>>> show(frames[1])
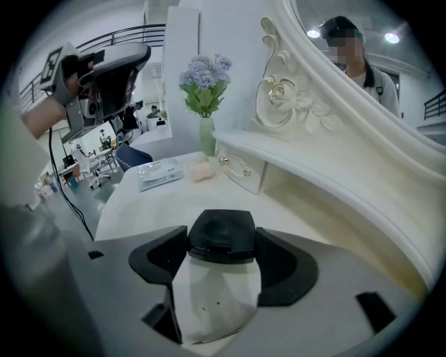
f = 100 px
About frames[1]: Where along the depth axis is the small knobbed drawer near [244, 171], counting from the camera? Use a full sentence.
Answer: The estimated depth of the small knobbed drawer near [244, 171] from the camera is 19.9 centimetres.
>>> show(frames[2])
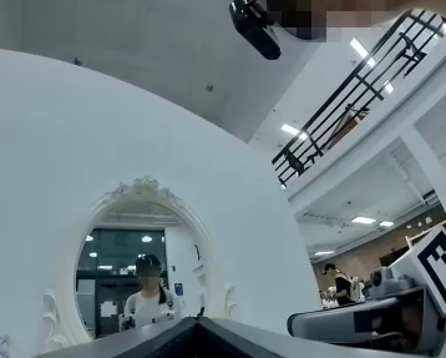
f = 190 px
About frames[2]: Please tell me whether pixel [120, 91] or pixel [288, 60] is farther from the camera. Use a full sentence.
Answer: Checking pixel [120, 91] against pixel [288, 60], the farther from the camera turns out to be pixel [288, 60].
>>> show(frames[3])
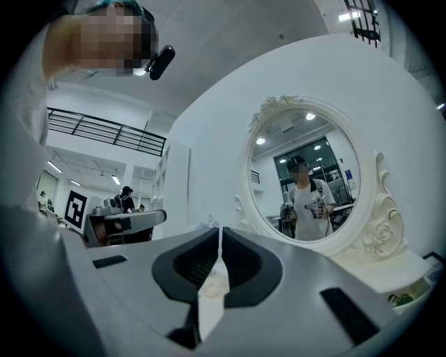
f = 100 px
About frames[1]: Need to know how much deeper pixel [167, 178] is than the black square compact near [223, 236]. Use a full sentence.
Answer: With the black square compact near [223, 236] set to zero depth, pixel [167, 178] sits at 14.1 centimetres.
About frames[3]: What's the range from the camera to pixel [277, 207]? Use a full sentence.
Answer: From the look of it, pixel [277, 207] is 41.8 centimetres from the camera.
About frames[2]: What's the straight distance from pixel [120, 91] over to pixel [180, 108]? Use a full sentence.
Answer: The estimated distance from pixel [180, 108] to pixel [120, 91] is 41.0 centimetres.
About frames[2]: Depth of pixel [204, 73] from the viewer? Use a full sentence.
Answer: From where the picture was taken, pixel [204, 73] is about 392.0 centimetres away.
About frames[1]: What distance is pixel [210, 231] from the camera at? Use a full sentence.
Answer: Measured from the camera, pixel [210, 231] is 9.9 centimetres away.
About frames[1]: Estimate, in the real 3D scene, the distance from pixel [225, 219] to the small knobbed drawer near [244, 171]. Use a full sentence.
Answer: The real-world distance between pixel [225, 219] and the small knobbed drawer near [244, 171] is approximately 11.2 centimetres.
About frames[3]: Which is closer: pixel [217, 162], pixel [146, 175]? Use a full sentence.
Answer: Looking at pixel [217, 162] and pixel [146, 175], what sits nearer the lens is pixel [217, 162].
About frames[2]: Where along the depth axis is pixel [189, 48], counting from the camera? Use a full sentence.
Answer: Looking through the camera, pixel [189, 48] is about 349.4 centimetres away.
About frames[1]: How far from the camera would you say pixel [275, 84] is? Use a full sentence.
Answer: In camera coordinates, pixel [275, 84] has a depth of 18.2 centimetres.
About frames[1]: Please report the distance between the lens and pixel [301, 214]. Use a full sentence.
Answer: Along the camera's viewing axis, pixel [301, 214] is 15.4 centimetres out.
